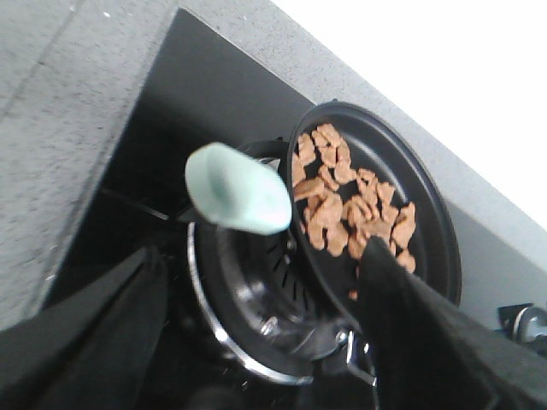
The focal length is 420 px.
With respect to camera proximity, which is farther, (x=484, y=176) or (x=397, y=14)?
(x=484, y=176)

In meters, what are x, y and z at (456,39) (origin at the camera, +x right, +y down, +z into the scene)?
(0.198, -0.159, 0.459)

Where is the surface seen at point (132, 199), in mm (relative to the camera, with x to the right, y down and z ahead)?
(-88, 8, 261)

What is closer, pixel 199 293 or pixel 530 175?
pixel 199 293

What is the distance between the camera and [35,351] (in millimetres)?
66

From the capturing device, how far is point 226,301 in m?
0.257

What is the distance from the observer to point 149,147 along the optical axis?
284mm

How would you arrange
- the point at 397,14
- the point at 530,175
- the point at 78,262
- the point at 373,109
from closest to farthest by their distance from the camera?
the point at 78,262, the point at 397,14, the point at 373,109, the point at 530,175

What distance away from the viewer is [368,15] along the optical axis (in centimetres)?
45.1

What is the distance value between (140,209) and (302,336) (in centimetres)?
13.7

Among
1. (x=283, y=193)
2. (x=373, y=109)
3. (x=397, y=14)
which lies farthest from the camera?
(x=373, y=109)

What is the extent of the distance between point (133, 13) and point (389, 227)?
0.251 meters

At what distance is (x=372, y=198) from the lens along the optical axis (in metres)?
0.303

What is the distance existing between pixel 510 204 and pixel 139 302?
27.64 inches

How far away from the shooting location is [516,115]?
536 mm

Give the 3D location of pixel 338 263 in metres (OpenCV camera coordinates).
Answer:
(0.039, 0.047, 0.257)

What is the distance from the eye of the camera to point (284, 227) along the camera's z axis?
191mm

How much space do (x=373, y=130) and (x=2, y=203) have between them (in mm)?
243

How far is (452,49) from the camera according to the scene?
0.470 metres

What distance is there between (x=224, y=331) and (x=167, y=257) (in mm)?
57

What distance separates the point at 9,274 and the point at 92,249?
0.040 meters

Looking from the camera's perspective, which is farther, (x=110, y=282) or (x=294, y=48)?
(x=294, y=48)

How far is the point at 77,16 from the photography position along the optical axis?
29.1 centimetres
